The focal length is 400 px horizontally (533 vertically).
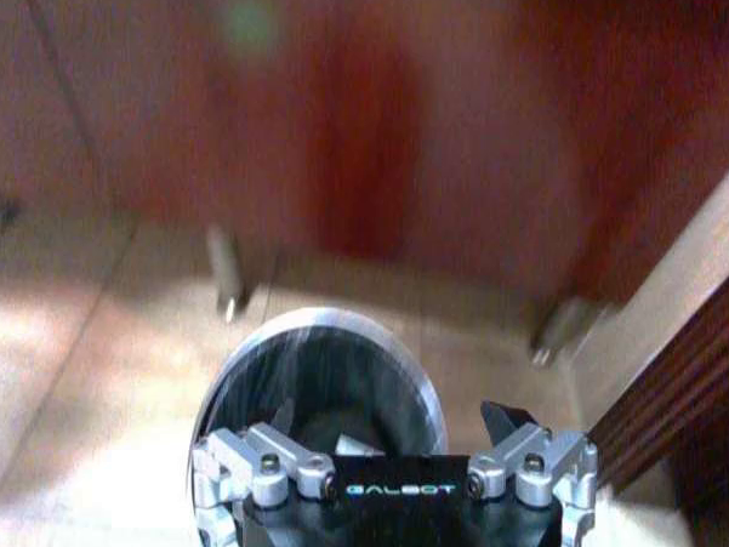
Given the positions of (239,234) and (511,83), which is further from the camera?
(239,234)

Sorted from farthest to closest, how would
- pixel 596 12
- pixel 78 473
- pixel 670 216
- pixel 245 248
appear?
pixel 245 248, pixel 78 473, pixel 670 216, pixel 596 12

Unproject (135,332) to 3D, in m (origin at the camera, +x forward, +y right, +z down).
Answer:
(0.712, -0.414, 0.081)

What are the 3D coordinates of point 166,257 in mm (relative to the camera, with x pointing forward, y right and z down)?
(805, -402, -24)

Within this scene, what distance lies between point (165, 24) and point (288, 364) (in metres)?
0.300

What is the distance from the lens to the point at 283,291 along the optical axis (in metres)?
0.791

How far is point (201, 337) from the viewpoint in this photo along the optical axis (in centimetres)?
72.2

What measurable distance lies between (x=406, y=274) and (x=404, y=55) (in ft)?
1.530

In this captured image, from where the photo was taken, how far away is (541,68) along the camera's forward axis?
0.410m

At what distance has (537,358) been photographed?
76.3cm

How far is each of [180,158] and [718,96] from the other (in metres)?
0.618

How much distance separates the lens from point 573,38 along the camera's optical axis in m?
0.392

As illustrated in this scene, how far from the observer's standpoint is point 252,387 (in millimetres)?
423

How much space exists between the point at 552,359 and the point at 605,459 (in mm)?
178

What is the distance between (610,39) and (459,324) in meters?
0.479

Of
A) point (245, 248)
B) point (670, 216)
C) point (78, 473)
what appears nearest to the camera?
point (670, 216)

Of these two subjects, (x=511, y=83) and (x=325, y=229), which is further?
(x=325, y=229)

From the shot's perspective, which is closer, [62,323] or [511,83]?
[511,83]

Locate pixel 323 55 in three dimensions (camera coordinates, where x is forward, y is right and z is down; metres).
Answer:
(0.422, -0.044, -0.173)

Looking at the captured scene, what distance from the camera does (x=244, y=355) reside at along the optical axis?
0.398m

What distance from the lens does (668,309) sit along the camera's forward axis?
20.57 inches

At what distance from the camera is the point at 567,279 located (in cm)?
58.0

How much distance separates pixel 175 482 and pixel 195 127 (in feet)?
1.290
